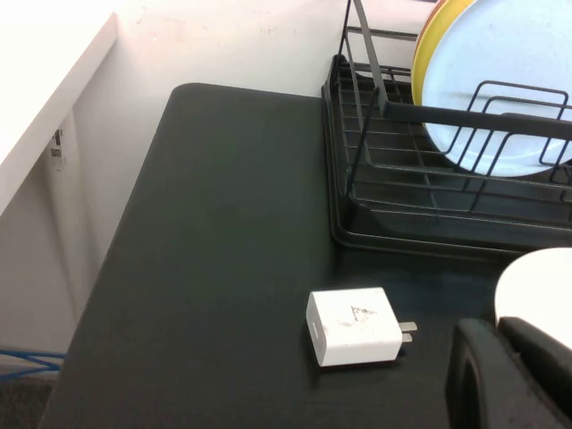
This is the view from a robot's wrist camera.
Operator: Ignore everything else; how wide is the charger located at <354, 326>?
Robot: 6.0 cm
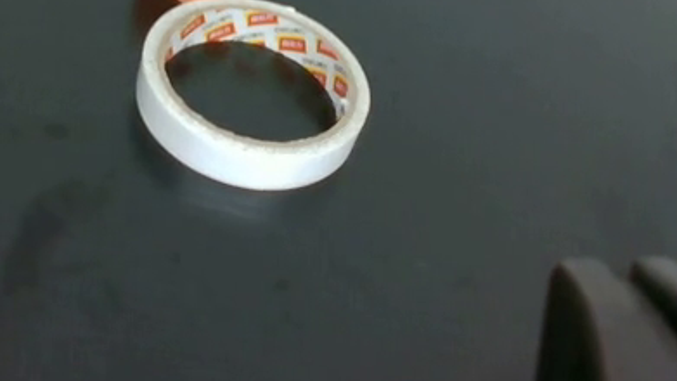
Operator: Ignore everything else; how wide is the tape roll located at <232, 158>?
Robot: 9.3 cm
